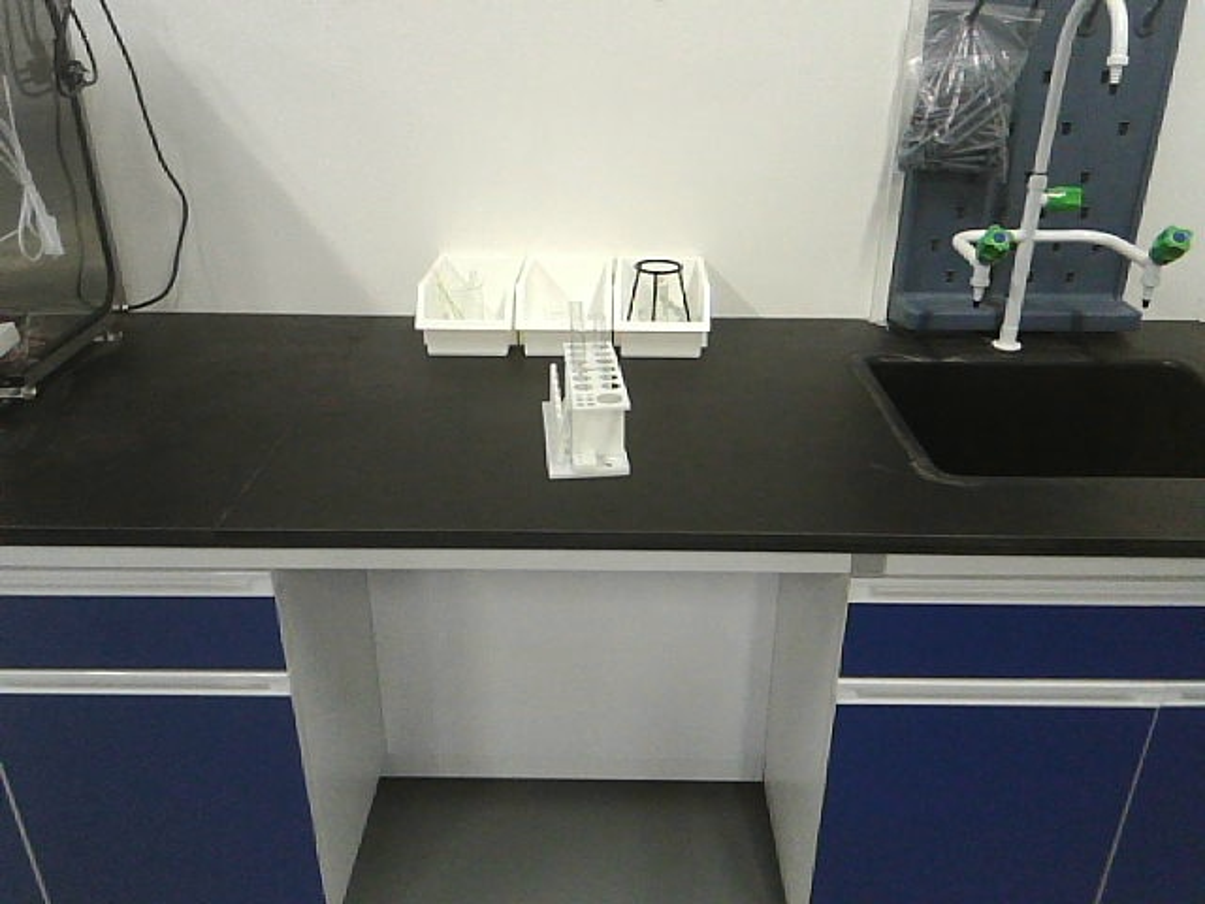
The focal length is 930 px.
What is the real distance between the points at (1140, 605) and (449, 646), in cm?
101.3
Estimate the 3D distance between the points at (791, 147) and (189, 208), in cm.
106.4
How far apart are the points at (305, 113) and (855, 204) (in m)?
0.95
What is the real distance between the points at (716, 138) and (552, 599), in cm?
82.3
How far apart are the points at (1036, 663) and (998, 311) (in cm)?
66.2
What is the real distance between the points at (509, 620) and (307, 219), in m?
0.80
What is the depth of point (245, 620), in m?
1.12
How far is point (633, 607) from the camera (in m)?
1.51
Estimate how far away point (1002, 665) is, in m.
1.12
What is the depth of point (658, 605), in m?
1.51
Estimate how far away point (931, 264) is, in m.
1.63
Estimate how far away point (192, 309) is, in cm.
172.4
